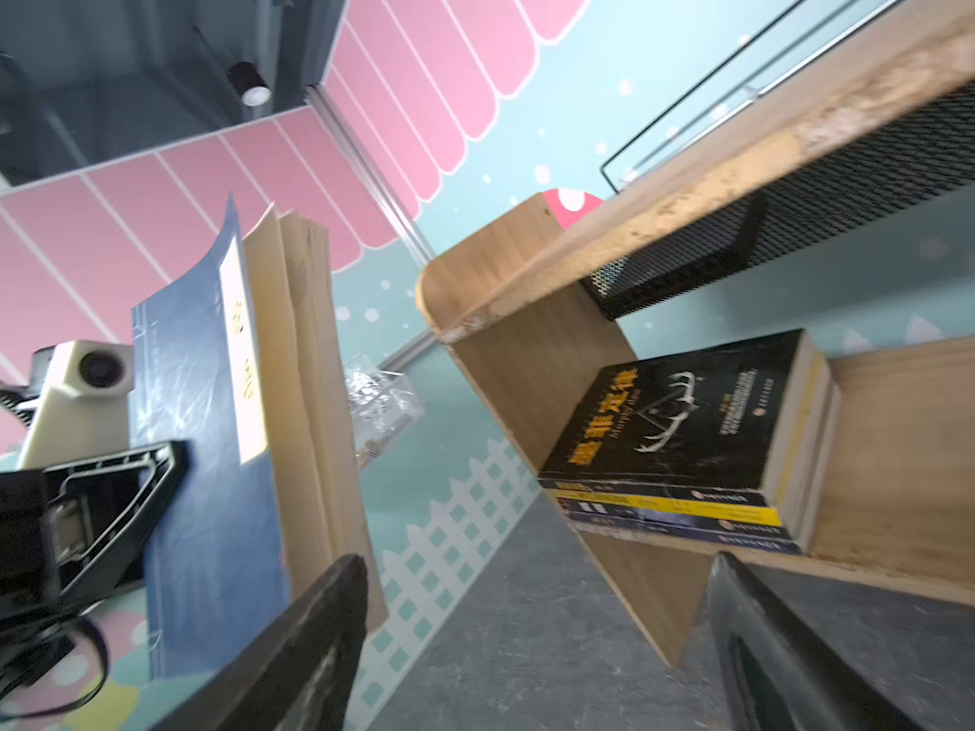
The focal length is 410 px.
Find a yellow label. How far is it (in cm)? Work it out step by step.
Position in the image: (238, 326)
Endpoints: (230, 245), (254, 457)
Size in the image = sqrt((254 - 230)^2 + (457 - 245)^2) = 213 px
Physical size ≈ 9.5 cm
Distance from the camera = focal length * physical size / size in the image = 410 * 9.5 / 213 = 18.3 cm
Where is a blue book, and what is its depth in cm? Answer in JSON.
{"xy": [218, 579], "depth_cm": 18.1}
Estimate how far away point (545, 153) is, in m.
0.632
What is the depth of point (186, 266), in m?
0.703
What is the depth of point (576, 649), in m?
0.546
